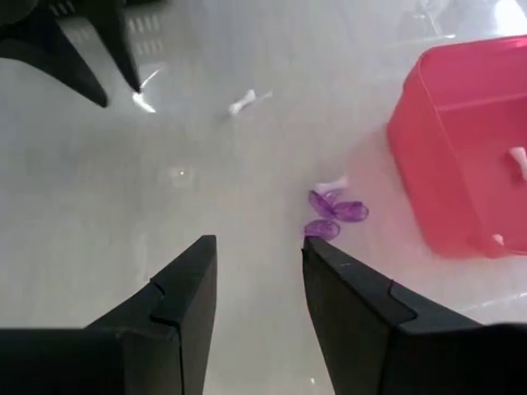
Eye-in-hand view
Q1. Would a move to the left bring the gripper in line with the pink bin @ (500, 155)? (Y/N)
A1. N

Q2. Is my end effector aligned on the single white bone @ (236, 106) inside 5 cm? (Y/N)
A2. Y

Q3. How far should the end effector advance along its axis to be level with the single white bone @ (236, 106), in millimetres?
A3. 184 mm

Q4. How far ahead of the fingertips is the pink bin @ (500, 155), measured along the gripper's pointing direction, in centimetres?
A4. 15.6 cm

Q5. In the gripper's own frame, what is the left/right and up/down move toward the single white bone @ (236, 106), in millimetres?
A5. left 9 mm and up 23 mm

